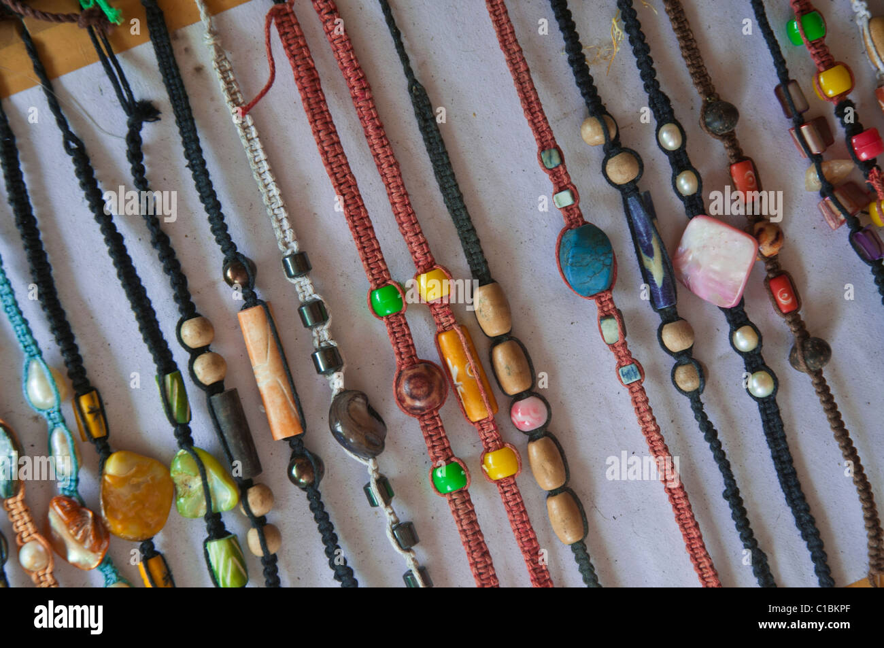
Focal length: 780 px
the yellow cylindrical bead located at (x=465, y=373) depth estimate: 0.190 m
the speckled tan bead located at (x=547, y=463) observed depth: 0.191 m
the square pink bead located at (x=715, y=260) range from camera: 0.187 m
